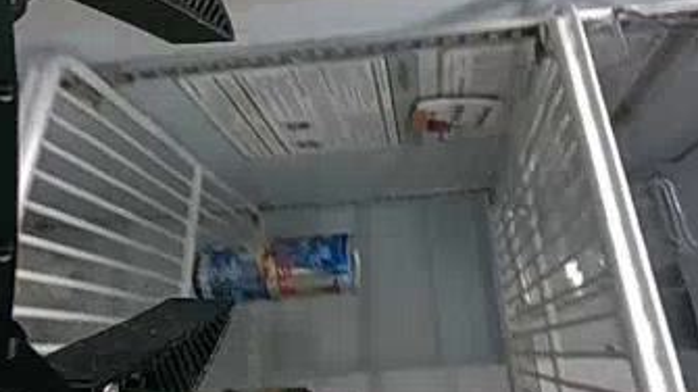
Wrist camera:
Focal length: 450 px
The span of the can near (311,270) from edge to edge is 4.7 centimetres.
In real life, the can near (311,270) is about 7.4 centimetres long.
